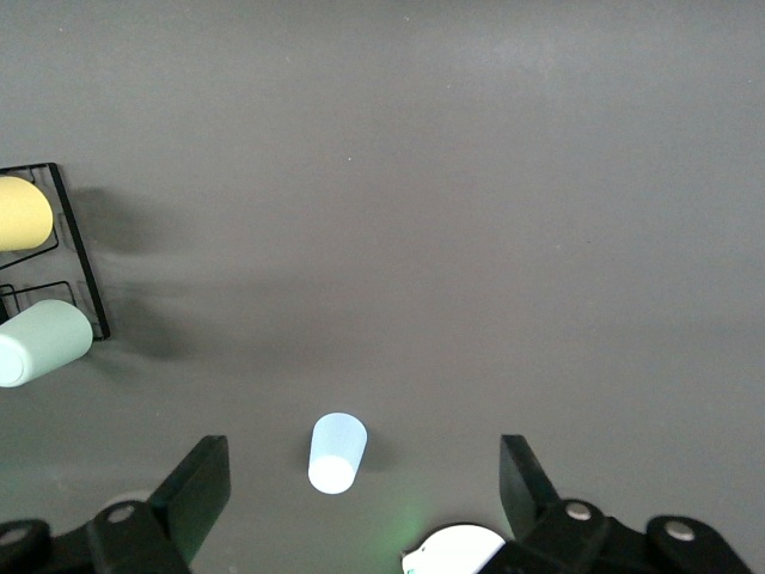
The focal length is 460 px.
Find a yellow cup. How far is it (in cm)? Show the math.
Position in the image: (25, 208)
Opposite edges: (26, 182), (26, 248)
Size in pixels = 248 - 182 = 66 px
Actual size: about 6.9 cm
Depth = focal length * actual size / size in pixels = 460 * 6.9 / 66 = 48.1 cm
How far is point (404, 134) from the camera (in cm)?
52.2
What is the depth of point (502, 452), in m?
0.14
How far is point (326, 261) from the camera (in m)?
0.57
